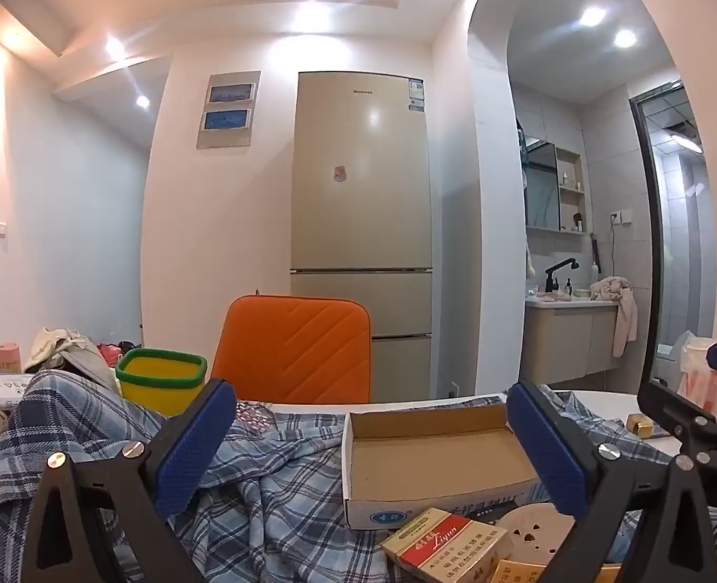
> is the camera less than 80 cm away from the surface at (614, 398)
yes
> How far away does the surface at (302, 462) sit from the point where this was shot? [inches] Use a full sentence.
Along the camera's viewing axis, the surface at (302, 462) is 13.7 in out.
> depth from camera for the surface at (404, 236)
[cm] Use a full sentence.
The camera sees the surface at (404, 236) at a depth of 116.3 cm.
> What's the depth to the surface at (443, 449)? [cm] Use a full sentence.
The distance from the camera to the surface at (443, 449) is 37.2 cm.
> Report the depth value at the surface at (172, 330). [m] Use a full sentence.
The estimated depth of the surface at (172, 330) from the camera is 1.555 m.
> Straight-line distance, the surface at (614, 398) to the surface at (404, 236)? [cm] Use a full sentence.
Taking depth into account, the surface at (614, 398) and the surface at (404, 236) are 88.3 cm apart.
